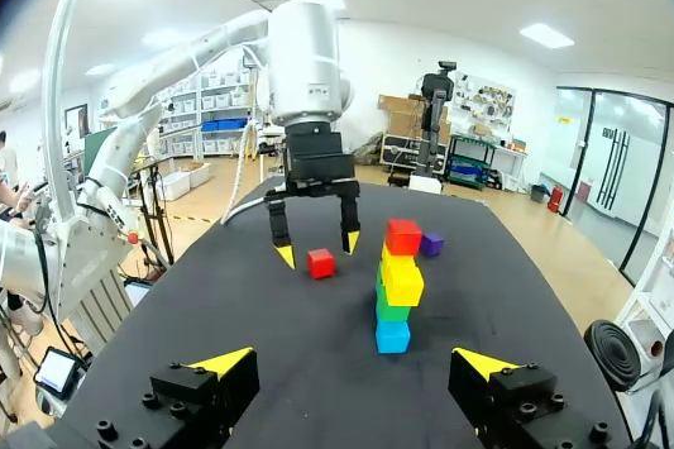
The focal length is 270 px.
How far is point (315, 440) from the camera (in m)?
0.19
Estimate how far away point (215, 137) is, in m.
3.89
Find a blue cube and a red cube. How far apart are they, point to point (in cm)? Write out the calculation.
Blue cube: pixel (393, 337), depth: about 27.2 cm
Red cube: pixel (404, 233), depth: about 27.3 cm
Difference across the image: about 10.9 cm
Depth difference = 27.3 - 27.2 = 0.1 cm
Distance = sqrt(difference across the image^2 + depth difference^2) = sqrt(10.9^2 + 0.1^2) = 10.9 cm
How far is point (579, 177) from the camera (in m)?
3.30
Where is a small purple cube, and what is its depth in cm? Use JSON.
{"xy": [433, 243], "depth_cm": 46.0}
